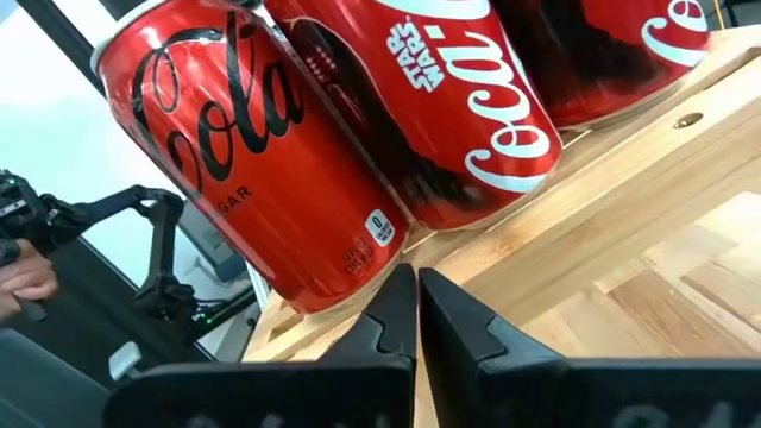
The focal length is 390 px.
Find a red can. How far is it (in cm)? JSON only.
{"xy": [218, 107], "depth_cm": 12.2}
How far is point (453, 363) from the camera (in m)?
0.070
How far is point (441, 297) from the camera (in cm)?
8.3
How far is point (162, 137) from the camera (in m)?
0.125
